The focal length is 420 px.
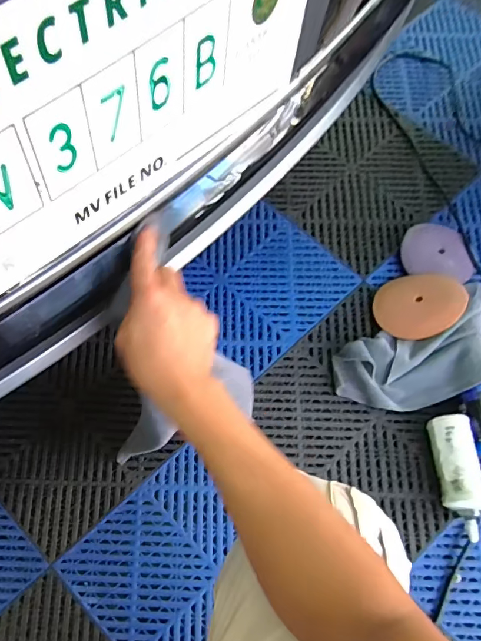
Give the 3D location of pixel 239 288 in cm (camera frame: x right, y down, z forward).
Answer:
(-1.2, -4.5, 91.5)

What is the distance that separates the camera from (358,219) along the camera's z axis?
1.04 m

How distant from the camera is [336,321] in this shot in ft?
2.98

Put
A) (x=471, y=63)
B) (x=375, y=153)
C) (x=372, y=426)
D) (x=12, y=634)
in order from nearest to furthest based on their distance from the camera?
(x=12, y=634) < (x=372, y=426) < (x=375, y=153) < (x=471, y=63)

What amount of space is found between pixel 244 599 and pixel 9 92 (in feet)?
1.32

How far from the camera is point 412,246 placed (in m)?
1.00

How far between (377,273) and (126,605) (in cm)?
79.4

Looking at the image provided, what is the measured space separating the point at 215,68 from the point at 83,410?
571 millimetres

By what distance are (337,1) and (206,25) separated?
492mm

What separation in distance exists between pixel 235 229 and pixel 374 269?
293 mm

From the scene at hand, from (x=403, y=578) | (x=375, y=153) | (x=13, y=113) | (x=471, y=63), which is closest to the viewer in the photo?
(x=13, y=113)

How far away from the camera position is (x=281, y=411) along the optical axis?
0.79 meters

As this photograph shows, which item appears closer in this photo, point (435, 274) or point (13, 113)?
point (13, 113)

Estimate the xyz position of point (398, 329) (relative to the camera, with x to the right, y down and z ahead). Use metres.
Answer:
(0.279, 0.040, 0.875)

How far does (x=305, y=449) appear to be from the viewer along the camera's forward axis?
75.8 centimetres

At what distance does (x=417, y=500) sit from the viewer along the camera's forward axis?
0.73 meters

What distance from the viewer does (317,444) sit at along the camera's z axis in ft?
2.52

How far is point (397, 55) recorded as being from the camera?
133.8cm

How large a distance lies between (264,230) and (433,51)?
69.0cm

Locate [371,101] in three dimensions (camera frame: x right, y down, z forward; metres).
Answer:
(0.271, -0.457, 1.217)

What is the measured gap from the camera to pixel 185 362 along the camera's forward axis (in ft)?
1.13

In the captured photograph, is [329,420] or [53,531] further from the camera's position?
[329,420]

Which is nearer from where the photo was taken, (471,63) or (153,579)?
(153,579)
